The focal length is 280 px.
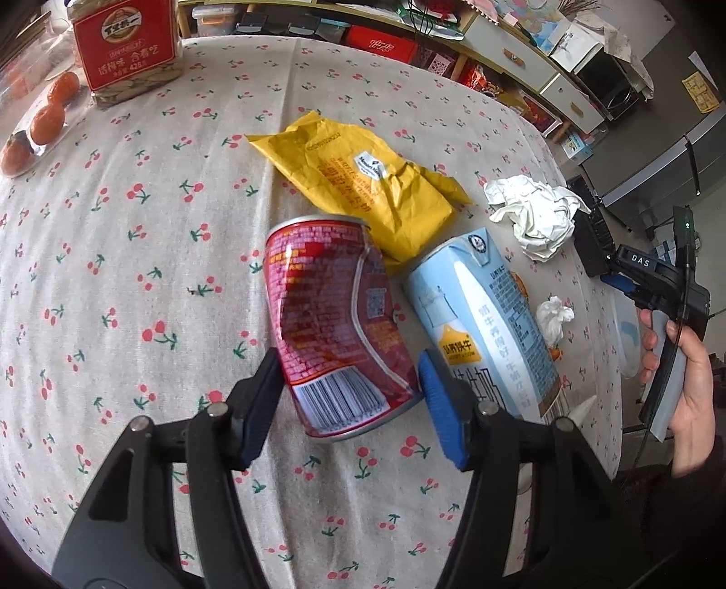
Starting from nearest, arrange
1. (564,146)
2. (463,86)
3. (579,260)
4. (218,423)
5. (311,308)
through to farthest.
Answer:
(218,423) < (311,308) < (579,260) < (463,86) < (564,146)

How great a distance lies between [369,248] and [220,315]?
7.5 centimetres

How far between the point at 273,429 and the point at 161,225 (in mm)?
119

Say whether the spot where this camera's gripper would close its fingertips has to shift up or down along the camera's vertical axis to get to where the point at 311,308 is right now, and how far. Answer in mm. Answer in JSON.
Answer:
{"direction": "up", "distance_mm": 27}

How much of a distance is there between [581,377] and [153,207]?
358mm

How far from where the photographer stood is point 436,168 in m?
0.200

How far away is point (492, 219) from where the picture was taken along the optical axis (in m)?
0.198

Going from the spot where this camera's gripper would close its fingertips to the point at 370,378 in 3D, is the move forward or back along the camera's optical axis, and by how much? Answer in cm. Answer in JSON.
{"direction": "back", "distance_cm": 3.8}

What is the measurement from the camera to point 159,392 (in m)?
0.100

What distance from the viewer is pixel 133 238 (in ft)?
0.379

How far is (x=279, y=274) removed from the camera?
0.092 meters

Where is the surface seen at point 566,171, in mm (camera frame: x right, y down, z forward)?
(1136, -599, 1053)

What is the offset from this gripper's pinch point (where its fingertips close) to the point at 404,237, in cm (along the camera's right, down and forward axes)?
(2.9, -6.1, 2.1)

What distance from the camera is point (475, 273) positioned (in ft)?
0.374

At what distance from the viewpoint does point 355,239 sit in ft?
0.331

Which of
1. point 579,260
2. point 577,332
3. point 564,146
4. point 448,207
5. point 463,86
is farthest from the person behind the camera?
point 564,146

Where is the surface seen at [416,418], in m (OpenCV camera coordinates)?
(0.035, 0.072, 0.136)

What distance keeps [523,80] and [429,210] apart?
127.3cm

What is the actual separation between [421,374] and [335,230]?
66 millimetres

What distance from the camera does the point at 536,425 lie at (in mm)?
66

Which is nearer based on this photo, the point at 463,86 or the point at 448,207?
the point at 448,207

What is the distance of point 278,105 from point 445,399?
0.685 feet

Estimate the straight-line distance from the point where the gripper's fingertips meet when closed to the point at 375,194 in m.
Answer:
0.090

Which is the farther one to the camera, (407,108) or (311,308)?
(407,108)

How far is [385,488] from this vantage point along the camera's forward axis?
118 mm

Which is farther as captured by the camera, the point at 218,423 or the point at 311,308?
the point at 311,308

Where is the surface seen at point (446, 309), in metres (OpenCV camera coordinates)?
(0.046, 0.012, 0.128)
